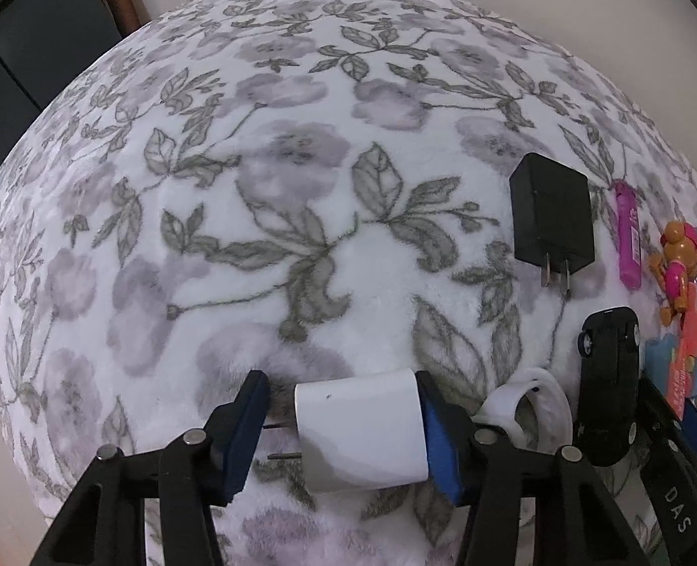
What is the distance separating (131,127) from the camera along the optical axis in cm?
18.4

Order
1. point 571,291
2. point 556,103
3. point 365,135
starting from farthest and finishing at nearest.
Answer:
point 556,103 > point 365,135 > point 571,291

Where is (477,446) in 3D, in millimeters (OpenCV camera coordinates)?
(34, 42, 68)

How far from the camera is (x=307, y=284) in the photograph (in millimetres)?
136

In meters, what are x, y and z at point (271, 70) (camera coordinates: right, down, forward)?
(-0.058, -0.168, 0.196)

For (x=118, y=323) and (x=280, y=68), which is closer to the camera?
(x=118, y=323)

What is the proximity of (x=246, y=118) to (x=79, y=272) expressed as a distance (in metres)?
0.148

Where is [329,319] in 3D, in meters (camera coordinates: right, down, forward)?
(-0.008, 0.015, 0.131)

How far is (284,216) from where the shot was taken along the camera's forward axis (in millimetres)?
148

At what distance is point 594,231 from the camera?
14.5 centimetres

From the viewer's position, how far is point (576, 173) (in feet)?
0.408

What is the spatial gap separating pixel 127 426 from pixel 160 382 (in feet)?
0.110

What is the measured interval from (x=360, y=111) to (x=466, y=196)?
86 millimetres

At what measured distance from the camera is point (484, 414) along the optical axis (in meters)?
0.102

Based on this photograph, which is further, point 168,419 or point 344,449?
point 168,419

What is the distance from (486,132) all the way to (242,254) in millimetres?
166

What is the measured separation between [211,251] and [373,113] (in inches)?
5.00

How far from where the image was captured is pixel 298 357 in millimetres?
126

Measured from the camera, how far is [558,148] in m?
0.168

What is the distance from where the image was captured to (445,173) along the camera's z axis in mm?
157

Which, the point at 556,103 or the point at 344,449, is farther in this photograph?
the point at 556,103

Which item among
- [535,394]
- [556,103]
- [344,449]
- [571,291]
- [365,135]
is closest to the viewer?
[344,449]

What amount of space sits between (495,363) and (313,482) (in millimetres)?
90
